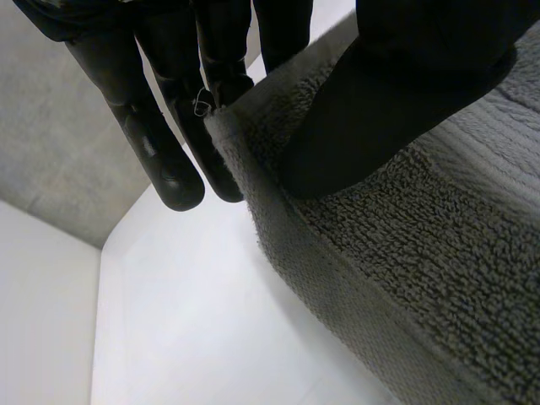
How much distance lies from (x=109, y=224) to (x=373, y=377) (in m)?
0.599

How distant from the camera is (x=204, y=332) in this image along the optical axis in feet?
0.916

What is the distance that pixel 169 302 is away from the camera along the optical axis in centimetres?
34.6

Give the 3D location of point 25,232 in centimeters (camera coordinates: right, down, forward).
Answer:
(-38.7, 4.3, 51.8)

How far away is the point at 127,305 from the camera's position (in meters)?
0.413

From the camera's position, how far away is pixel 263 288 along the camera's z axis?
0.259 meters

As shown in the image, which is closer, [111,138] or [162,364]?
[162,364]

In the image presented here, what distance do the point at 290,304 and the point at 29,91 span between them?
543mm

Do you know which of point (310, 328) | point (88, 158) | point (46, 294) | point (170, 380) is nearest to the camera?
point (310, 328)

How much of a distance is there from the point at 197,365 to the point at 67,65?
508 mm

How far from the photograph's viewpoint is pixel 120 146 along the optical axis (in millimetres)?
595

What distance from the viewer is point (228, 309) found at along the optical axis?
0.274 meters

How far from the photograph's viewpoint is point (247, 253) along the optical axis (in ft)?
0.980

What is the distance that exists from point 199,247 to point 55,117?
0.378 metres

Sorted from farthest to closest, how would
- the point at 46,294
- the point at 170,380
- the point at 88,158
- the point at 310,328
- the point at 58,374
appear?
the point at 88,158
the point at 46,294
the point at 58,374
the point at 170,380
the point at 310,328

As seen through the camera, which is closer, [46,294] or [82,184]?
[46,294]

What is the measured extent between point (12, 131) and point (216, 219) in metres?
0.405

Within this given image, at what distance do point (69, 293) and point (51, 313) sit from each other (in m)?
0.054

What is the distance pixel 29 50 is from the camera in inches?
19.50

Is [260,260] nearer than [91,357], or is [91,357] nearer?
[260,260]

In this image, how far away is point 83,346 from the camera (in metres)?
0.411

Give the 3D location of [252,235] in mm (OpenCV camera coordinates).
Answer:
(-17, 28, 310)

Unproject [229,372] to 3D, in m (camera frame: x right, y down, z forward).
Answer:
(-0.029, 0.119, 0.235)
